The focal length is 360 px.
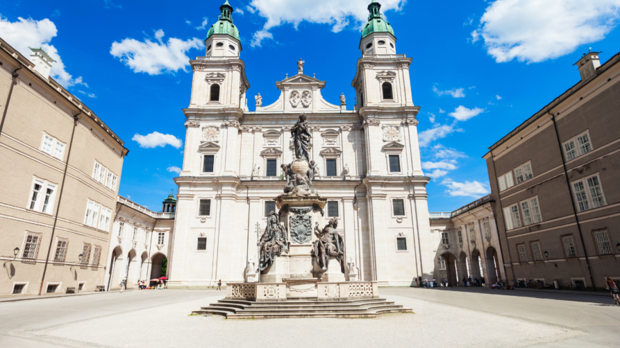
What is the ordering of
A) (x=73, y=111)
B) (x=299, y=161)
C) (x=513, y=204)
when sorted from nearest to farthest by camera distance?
(x=299, y=161) → (x=73, y=111) → (x=513, y=204)

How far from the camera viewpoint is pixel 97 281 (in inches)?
1145

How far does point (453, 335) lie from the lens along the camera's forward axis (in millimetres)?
8691

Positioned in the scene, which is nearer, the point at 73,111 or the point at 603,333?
the point at 603,333

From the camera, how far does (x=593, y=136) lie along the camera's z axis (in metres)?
23.3

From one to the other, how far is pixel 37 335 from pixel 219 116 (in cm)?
3391

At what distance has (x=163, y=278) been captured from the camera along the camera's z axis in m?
41.6

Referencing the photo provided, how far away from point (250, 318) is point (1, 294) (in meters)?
17.0

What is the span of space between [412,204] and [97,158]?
3025 cm

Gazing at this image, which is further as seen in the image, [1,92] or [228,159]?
[228,159]

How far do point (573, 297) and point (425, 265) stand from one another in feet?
54.3

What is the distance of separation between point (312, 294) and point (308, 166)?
5687mm

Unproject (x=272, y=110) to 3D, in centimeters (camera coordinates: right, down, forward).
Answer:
(-459, -774, 4297)

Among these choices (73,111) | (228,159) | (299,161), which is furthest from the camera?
(228,159)

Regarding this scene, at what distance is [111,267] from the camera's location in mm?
34025

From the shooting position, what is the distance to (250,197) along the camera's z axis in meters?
38.4

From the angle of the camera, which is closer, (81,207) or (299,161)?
(299,161)

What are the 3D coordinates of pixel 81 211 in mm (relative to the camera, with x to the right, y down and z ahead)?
(-17164, 2828, 26175)

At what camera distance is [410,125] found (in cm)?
4083

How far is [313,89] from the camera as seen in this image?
43.5m

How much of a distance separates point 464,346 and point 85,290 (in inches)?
1133

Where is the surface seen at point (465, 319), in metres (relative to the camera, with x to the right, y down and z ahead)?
(4.84, 4.55, 11.27)

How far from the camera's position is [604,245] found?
22.6 m
